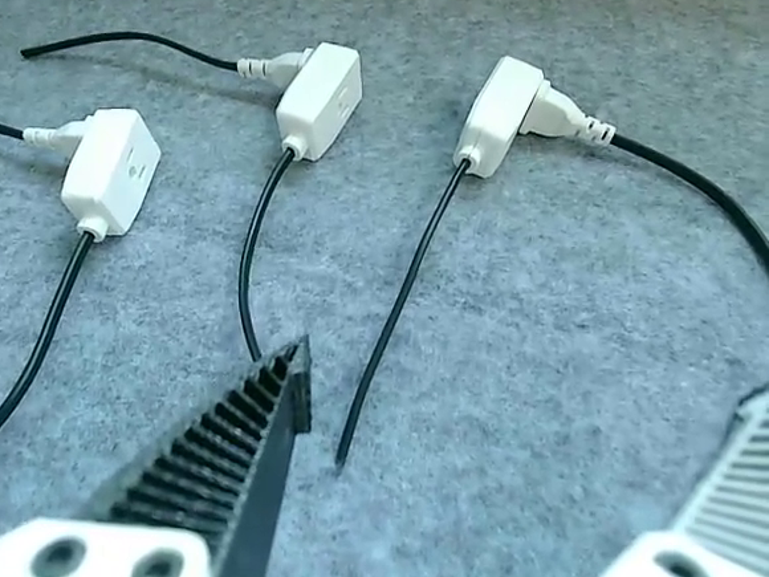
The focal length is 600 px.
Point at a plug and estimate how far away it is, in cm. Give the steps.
Pixel: (116, 157)
Edges: (88, 232), (134, 110)
Span in pixels = sqrt((134 - 88)**2 + (232 - 110)**2) = 130 px
Actual span ~ 5.6 cm
Distance = focal length * actual span / span in pixels = 600 * 5.6 / 130 = 25.8 cm
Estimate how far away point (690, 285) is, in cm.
22.7
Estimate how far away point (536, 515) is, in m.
0.185
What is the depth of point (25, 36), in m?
0.334
